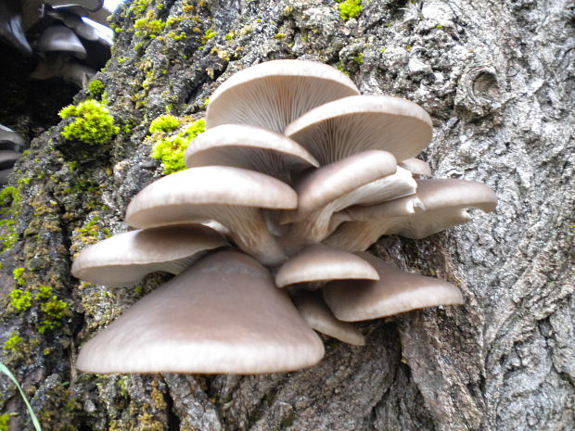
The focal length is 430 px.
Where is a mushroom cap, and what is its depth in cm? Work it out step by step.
Location: (209, 325)
Opposite edges: (81, 349), (300, 316)
Size in pixels = √((300 - 81)² + (349 - 316)²) = 221 px
True size ≈ 10.0 cm
Distance = focal length · true size / size in pixels = 430 · 10.0 / 221 = 19.5 cm
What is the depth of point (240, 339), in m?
0.18
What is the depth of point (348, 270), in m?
0.21
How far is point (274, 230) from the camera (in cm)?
26.3
